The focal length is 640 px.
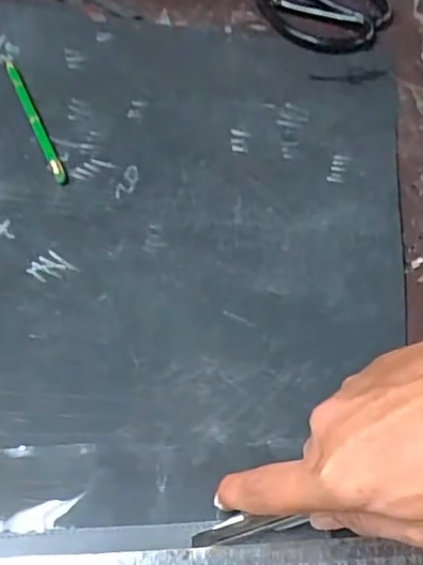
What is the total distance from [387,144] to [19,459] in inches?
13.59

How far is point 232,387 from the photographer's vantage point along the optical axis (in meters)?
0.37

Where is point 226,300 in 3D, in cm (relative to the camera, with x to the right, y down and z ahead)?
(1.0, 1.3, 41.0)

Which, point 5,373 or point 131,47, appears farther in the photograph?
point 131,47

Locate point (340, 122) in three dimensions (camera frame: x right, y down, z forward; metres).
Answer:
(0.100, -0.120, 0.518)

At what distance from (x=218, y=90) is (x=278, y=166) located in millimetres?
96

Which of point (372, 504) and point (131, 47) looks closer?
point (372, 504)

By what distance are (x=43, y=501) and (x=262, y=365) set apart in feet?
0.48

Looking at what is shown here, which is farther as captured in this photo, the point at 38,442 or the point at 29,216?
the point at 29,216

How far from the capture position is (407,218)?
1.514ft

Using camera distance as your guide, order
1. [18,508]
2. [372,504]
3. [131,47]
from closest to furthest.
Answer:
1. [372,504]
2. [18,508]
3. [131,47]

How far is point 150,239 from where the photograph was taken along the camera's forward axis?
0.44 m

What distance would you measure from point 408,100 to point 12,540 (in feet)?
1.46

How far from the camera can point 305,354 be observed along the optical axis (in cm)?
38.8

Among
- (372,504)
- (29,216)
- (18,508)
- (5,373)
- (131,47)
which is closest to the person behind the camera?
(372,504)

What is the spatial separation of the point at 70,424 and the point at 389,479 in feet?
0.63

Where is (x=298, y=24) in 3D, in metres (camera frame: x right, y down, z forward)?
(0.077, -0.219, 0.601)

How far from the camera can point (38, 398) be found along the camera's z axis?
367 millimetres

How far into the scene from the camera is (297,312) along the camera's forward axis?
0.40 m

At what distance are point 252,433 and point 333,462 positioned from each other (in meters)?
0.11

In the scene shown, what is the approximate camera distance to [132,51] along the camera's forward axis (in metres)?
0.57

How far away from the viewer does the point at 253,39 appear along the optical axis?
0.59 metres

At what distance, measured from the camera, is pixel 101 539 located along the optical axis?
0.32m
